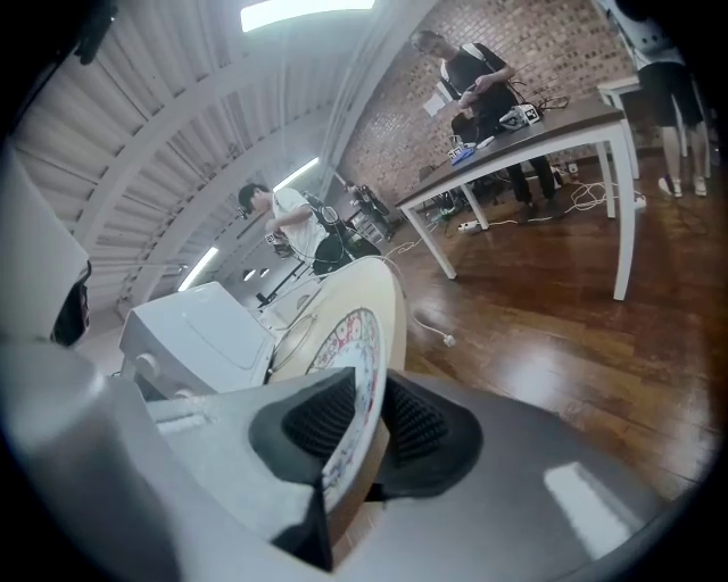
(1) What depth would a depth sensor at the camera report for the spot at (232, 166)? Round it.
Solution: roughly 194 centimetres
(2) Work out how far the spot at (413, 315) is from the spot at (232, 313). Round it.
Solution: roughly 119 centimetres
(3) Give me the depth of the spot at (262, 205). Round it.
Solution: roughly 111 centimetres
